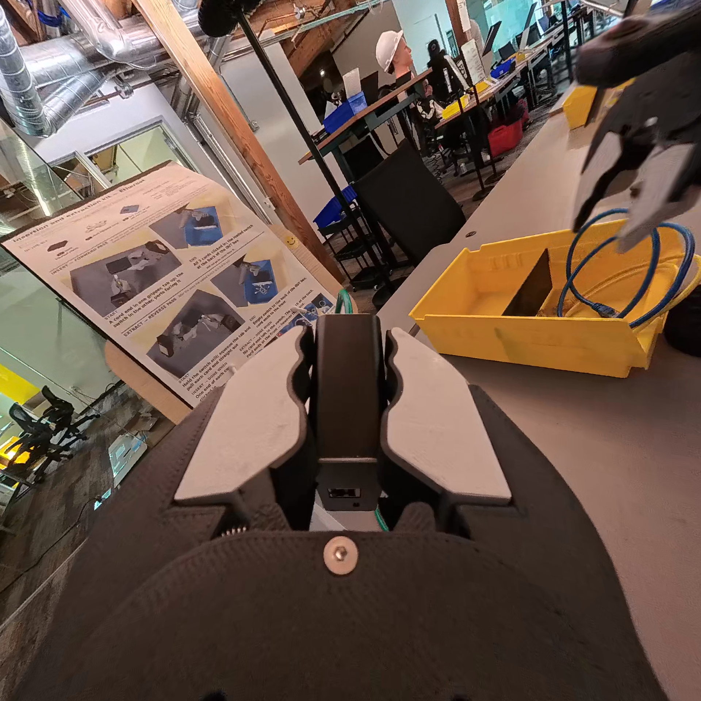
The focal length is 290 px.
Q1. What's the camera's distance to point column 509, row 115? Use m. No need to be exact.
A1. 4.0 meters.

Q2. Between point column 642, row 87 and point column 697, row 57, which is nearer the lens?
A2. Point column 697, row 57.

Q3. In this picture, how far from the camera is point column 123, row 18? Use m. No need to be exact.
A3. 2.6 meters.

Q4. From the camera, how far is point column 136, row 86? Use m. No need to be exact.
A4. 3.1 meters.

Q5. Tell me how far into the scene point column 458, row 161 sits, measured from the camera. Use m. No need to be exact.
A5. 4.5 meters.

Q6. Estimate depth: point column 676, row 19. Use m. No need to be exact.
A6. 0.2 meters.

